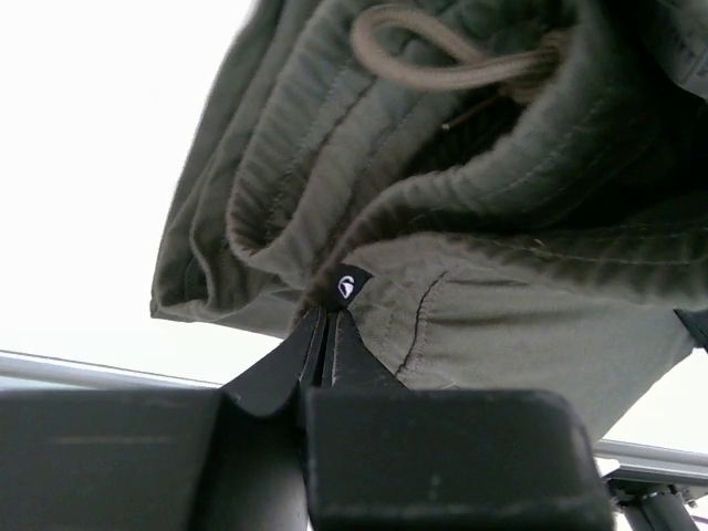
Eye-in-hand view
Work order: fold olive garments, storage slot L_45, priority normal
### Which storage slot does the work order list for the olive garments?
The work order lists storage slot L_45.

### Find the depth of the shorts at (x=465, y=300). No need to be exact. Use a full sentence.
The shorts at (x=465, y=300) have a depth from the camera of 0.16 meters.

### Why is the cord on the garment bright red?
It isn't red; it's tan.

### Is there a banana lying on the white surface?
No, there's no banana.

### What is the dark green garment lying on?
A white surface

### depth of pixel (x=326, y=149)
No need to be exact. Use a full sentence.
The camera is separated from pixel (x=326, y=149) by 0.14 meters.

